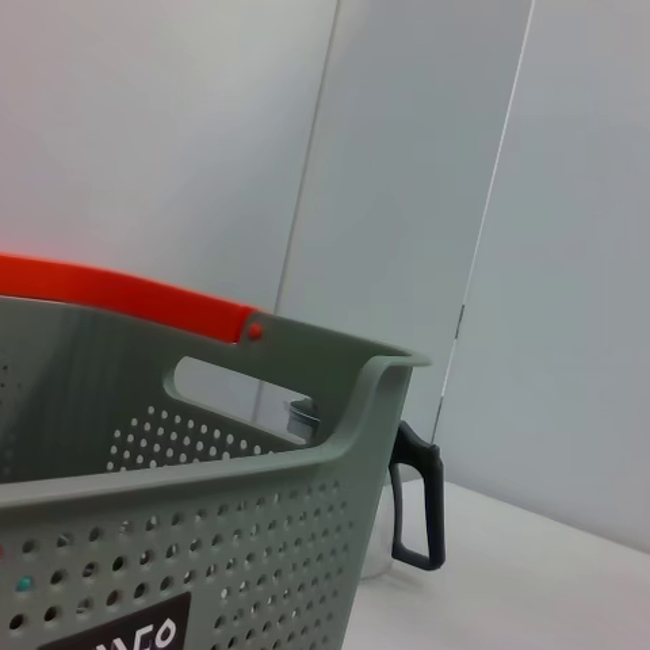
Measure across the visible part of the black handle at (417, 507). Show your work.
Real span ≈ 10.3 cm
Opposite edges: (414, 430), (420, 568)
Span in the image = √((420 − 414)² + (568 − 430)²) = 138 px
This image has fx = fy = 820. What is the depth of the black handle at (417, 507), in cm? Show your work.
Distance from the camera = focal length × real span / span in the image = 820 × 10.3 / 138 = 61.2 cm
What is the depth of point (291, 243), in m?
0.673
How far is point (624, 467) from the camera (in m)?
0.894
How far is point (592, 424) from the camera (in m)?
0.913
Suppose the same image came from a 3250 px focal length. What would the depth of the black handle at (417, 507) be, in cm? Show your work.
Distance from the camera = focal length × real span / span in the image = 3250 × 10.3 / 138 = 242.6 cm
